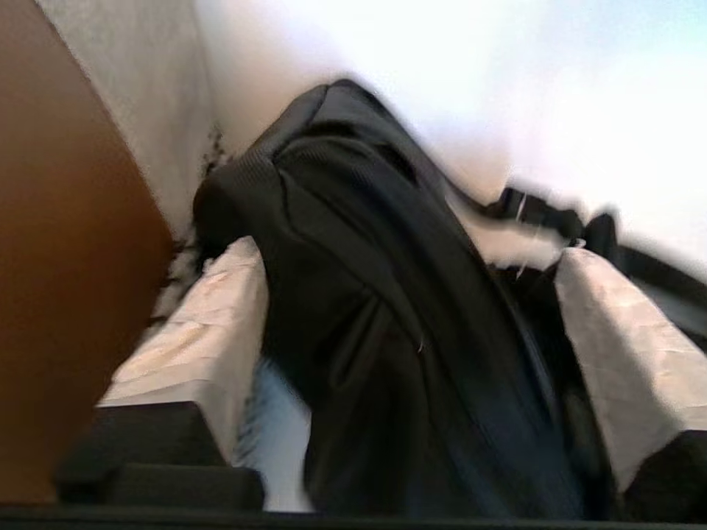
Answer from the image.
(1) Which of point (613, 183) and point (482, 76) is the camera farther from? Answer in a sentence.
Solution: That would be point (613, 183).
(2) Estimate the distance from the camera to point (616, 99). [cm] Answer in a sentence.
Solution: It's 46.8 cm away.
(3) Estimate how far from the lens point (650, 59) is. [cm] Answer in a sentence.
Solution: Its depth is about 45.2 cm.
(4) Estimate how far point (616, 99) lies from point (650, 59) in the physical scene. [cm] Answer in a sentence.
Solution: I'd say 4.5 cm.
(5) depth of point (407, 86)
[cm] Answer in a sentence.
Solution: The depth is 43.2 cm.
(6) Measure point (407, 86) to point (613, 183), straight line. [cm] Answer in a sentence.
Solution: The distance is about 27.4 cm.
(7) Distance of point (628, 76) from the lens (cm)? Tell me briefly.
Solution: About 45.8 cm.
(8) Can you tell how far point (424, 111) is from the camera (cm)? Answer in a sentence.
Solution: I'd estimate 44.6 cm.
